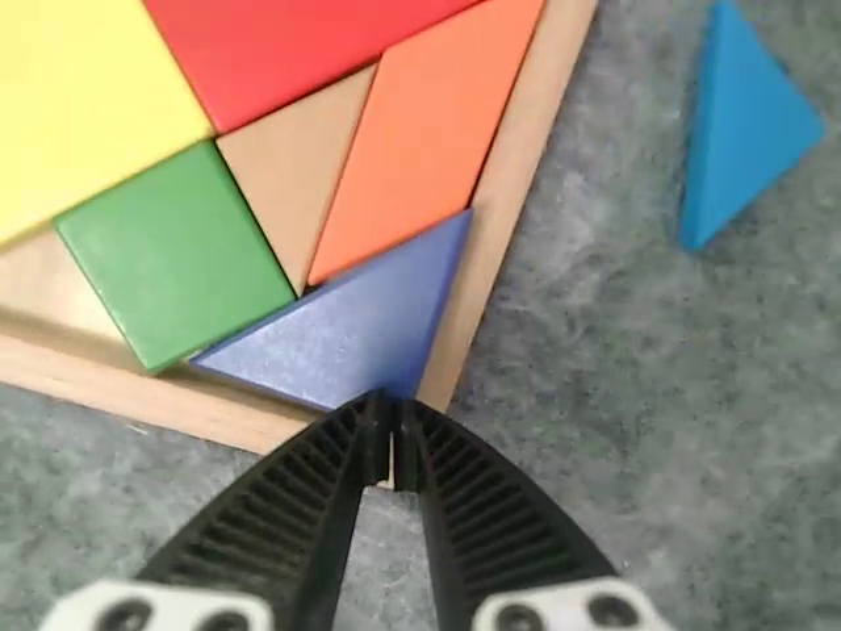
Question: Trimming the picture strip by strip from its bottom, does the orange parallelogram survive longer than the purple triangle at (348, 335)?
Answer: yes

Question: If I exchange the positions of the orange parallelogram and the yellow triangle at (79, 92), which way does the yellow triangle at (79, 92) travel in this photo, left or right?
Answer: right

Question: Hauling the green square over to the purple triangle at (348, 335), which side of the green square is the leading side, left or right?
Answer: right

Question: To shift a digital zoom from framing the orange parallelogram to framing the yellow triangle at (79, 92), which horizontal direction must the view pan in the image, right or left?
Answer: left

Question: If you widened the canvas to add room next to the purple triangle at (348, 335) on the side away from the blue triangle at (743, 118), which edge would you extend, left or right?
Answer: left

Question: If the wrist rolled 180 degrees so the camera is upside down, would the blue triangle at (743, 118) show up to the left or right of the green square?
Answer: left

